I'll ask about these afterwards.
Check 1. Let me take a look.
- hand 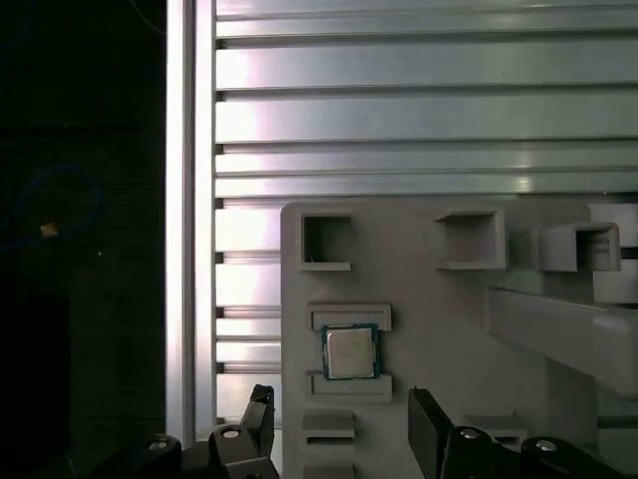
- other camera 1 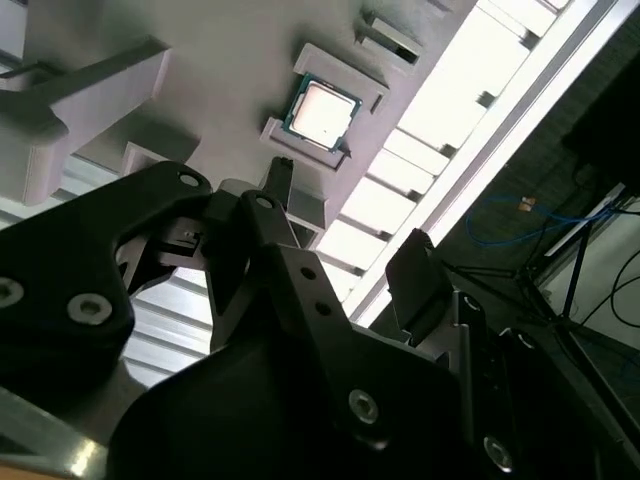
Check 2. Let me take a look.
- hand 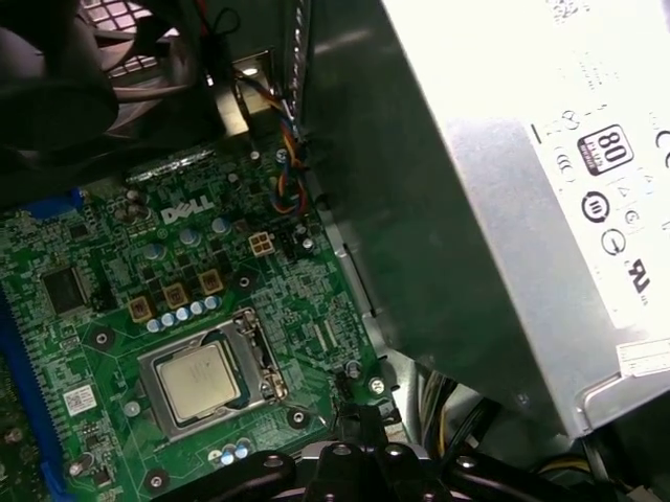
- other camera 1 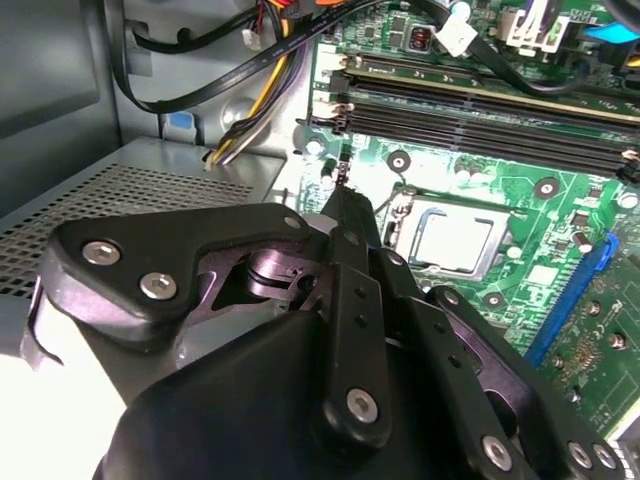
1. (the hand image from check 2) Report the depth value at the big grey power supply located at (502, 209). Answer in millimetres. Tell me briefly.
The camera is 85 mm from the big grey power supply located at (502, 209).
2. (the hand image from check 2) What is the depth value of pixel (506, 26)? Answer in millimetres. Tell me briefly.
88 mm or so.
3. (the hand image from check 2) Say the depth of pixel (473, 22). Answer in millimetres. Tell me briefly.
That's 88 mm.
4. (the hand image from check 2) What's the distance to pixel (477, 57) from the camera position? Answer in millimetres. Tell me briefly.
Around 87 mm.
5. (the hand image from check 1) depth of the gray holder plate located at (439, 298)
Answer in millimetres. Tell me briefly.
I'd say 275 mm.
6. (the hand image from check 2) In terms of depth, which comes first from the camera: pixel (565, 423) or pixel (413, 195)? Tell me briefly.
Pixel (565, 423), it seems.
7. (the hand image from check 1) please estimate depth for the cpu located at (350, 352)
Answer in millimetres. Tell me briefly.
Close to 262 mm.
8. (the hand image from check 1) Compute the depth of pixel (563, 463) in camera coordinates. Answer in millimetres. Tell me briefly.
92 mm.
